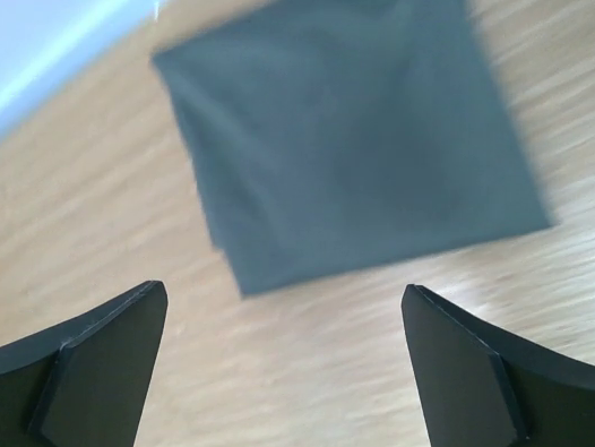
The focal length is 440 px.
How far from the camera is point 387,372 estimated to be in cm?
31.1

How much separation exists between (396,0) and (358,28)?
29mm

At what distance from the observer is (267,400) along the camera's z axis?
35.3 centimetres

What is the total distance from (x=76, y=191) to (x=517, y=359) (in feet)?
1.41

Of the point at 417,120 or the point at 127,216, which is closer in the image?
the point at 417,120

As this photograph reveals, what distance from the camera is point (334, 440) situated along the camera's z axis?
1.087 feet

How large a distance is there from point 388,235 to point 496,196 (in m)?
0.07

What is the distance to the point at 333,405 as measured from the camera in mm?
330

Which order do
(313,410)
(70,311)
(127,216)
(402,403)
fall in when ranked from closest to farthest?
(402,403) < (313,410) < (127,216) < (70,311)

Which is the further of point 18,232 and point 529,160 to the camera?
point 18,232

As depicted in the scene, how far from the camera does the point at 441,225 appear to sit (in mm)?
287

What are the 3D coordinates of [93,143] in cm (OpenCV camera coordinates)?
(-19.0, -7.5, 41.0)

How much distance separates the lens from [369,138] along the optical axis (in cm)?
30.3

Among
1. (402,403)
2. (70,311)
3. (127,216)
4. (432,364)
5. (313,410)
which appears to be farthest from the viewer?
(70,311)

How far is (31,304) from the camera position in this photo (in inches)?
18.23

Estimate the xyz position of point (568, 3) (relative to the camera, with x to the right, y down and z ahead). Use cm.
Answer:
(15.3, -12.4, 25.6)

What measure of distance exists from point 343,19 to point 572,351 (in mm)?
257

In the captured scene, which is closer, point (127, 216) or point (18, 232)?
point (127, 216)

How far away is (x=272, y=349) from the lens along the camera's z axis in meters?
0.35

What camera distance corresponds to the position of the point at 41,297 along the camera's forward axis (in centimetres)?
45.5

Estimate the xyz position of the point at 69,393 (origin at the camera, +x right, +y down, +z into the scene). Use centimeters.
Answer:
(-4.5, 3.4, 8.5)

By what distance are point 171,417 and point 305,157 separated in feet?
0.87

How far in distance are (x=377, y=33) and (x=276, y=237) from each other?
15.7 centimetres
